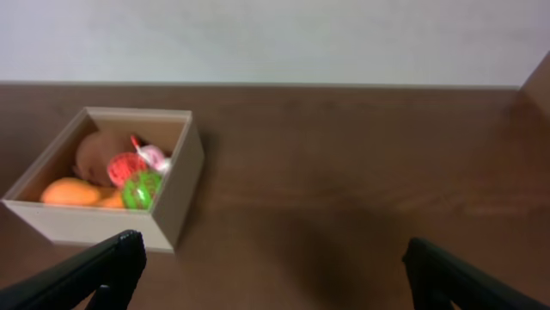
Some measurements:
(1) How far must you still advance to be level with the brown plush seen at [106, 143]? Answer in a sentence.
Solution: Along the tool axis, the brown plush seen at [106, 143] sits beyond the tool tip by 315 millimetres.
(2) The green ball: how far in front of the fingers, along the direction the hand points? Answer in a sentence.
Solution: The along-axis distance from the fingertips to the green ball works out to 236 millimetres.
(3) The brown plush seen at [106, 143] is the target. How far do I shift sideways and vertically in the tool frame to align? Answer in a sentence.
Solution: To line the gripper up with the brown plush seen at [106, 143] in its own frame, it should move 255 millimetres left and 89 millimetres down.
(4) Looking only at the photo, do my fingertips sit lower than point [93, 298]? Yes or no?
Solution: No.
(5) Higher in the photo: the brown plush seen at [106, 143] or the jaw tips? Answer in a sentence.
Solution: The brown plush seen at [106, 143] is higher in the photo.
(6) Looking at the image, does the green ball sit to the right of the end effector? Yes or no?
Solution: No.
